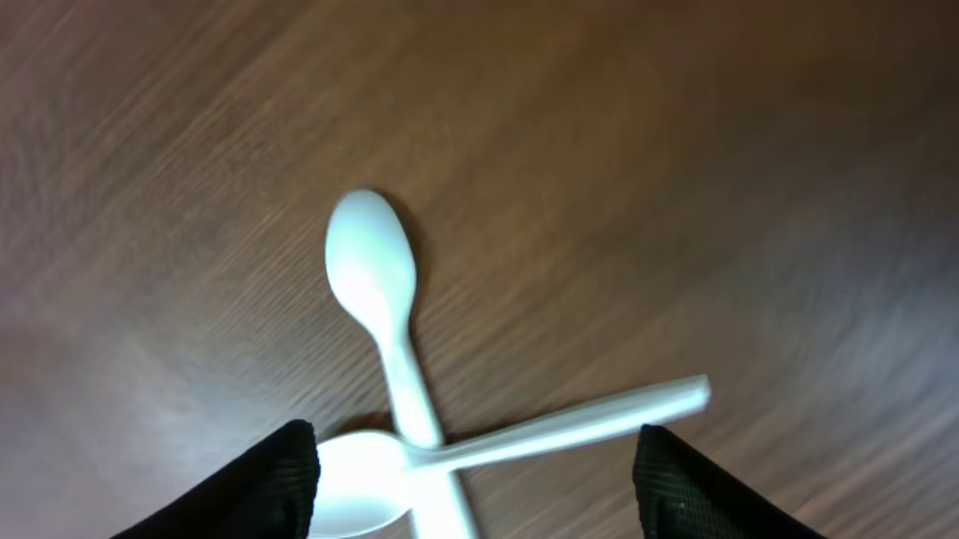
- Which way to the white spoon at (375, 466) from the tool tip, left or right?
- Left
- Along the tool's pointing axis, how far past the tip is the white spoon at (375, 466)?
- About 6.6 cm
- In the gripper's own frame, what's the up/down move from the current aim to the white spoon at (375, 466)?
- 7.6 cm down
